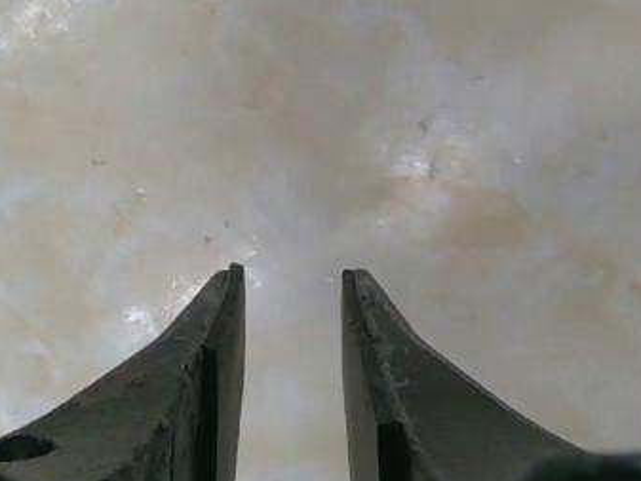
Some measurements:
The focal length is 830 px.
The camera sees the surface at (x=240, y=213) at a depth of 19.2 centimetres.
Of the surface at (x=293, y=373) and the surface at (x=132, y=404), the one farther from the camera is the surface at (x=293, y=373).
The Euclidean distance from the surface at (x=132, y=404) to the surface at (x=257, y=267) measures 11.1 centimetres.
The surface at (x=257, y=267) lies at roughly 19.8 centimetres from the camera.
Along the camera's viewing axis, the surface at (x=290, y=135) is 18.5 centimetres out.
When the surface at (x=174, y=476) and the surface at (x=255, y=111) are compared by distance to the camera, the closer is the surface at (x=174, y=476).
